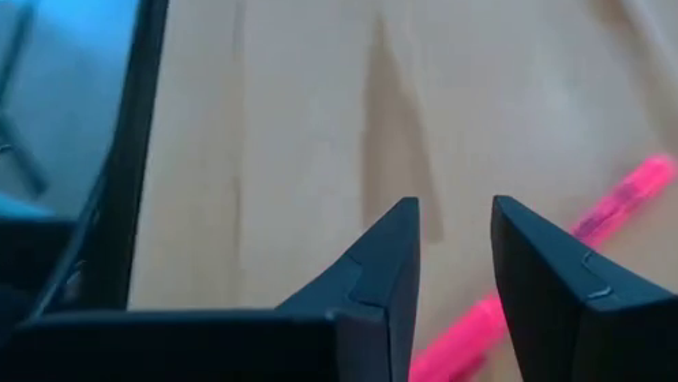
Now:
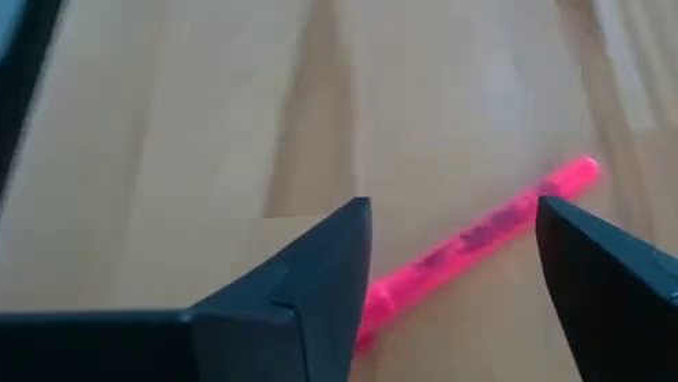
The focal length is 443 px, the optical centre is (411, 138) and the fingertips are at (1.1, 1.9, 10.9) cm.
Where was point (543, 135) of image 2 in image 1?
[609, 141]
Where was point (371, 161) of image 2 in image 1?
[451, 178]
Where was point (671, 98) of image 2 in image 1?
out of view
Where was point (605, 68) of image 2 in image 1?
[653, 70]
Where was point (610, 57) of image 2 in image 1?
[656, 59]
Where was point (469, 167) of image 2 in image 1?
[546, 179]
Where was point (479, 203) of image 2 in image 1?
[563, 213]
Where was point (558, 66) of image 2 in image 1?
[608, 74]
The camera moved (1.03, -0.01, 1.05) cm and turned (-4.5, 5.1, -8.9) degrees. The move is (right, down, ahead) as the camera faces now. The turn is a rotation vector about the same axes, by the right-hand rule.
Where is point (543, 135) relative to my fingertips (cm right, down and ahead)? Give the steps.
Match in image 1: (609, 141)
Lens distortion: small
Corrected for the turn = (609, 141) rotated by (4.5, -5.1, 8.9) degrees = (563, 133)
Parallax in x = 563 - 543 = 20 px
Pixels from centre = 563 - 411 = 152 px
Depth = (focal length * move right - pixels from centre * move ahead) / parallax = (443 * 1.03 - 152 * 1.05) / 20 = (456.29 - 159.6) / 20 = 296.69 / 20 = 14.8 cm
Right of the camera = (x - centre x) * depth / focal length = (543 - 411) * 14.8 / 443 = 4.4 cm
Down from the camera = (y - centre y) * depth / focal length = (135 - 138) * 14.8 / 443 = -0.1 cm
Offset = (right, down, depth) - fingertips = (4.4, -0.1, 14.8) - (1.1, 1.9, 10.9) = (3.3, -2.0, 3.9) cm
Is that point where the fingertips would close? no
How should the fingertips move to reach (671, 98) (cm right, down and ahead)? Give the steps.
Match in image 1: out of view, so can't triangulate
Depth ~ 15.0 cm
Right of the camera = (x - centre x) * depth / focal length = (671 - 411) * 15.0 / 443 = 8.8 cm
Down from the camera = (y - centre y) * depth / focal length = (98 - 138) * 15.0 / 443 = -1.4 cm
Offset = (right, down, depth) - fingertips = (8.8, -1.4, 15.0) - (1.1, 1.9, 10.9) = (7.7, -3.3, 4.1) cm
Is that point where the fingertips would close? no
